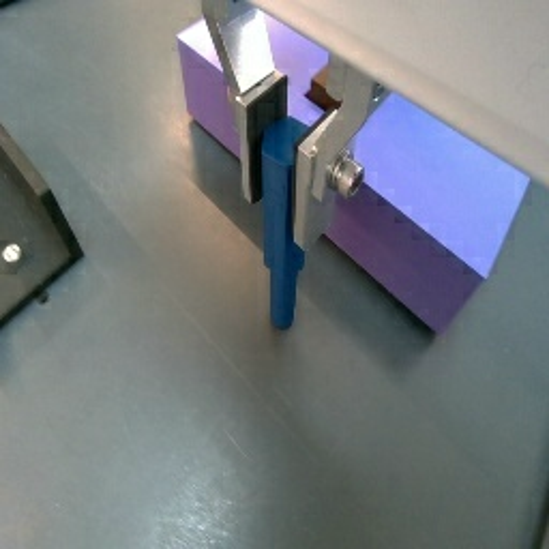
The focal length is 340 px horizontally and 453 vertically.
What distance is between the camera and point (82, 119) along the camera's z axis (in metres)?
0.28

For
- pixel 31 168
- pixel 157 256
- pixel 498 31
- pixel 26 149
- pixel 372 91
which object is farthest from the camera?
pixel 26 149

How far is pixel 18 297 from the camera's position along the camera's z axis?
19.9cm

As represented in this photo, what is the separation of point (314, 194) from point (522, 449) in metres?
0.17

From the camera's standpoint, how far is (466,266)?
167 millimetres

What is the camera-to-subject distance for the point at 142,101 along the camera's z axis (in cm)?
29.1

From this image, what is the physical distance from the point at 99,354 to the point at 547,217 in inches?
12.96

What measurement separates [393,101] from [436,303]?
0.338 ft

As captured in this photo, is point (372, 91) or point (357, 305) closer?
point (372, 91)

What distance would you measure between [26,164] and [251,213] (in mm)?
138

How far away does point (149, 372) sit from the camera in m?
0.19

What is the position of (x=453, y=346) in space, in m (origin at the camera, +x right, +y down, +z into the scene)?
(0.116, 0.034, 0.208)

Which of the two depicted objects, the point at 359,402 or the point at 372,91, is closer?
the point at 372,91

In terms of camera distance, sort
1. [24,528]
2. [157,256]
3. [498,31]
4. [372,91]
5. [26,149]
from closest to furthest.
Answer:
1. [498,31]
2. [372,91]
3. [24,528]
4. [157,256]
5. [26,149]

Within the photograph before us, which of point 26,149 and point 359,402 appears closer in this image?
point 359,402

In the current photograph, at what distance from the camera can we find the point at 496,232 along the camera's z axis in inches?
6.92

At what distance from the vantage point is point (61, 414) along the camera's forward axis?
18.0cm

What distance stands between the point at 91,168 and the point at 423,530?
0.920 feet

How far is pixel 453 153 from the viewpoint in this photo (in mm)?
201

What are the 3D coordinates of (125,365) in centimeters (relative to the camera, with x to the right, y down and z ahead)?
(-8.3, 4.0, 19.3)

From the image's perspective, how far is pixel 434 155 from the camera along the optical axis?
20.0cm

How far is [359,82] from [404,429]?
14.9cm

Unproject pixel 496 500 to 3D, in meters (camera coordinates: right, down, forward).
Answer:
(0.119, 0.089, 0.173)
